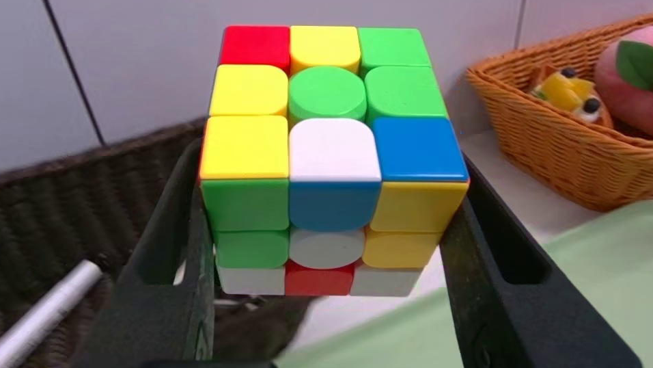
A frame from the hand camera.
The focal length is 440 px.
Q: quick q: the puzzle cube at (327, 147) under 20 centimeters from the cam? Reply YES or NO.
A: YES
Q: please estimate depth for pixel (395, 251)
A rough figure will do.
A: Approximately 11 centimeters
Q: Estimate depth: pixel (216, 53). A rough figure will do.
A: Approximately 33 centimeters
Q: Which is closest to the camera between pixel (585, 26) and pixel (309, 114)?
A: Pixel (309, 114)
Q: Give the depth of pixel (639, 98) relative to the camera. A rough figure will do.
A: Approximately 44 centimeters
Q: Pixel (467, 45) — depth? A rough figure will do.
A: Approximately 44 centimeters
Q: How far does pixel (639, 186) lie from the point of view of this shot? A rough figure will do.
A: Approximately 35 centimeters
